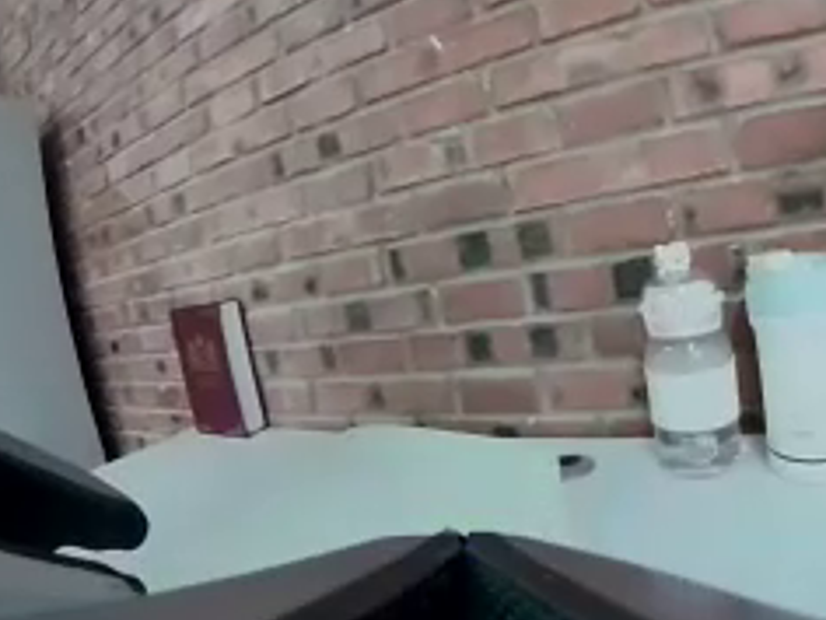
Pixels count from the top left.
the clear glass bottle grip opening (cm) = 7.3
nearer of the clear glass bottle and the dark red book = clear glass bottle
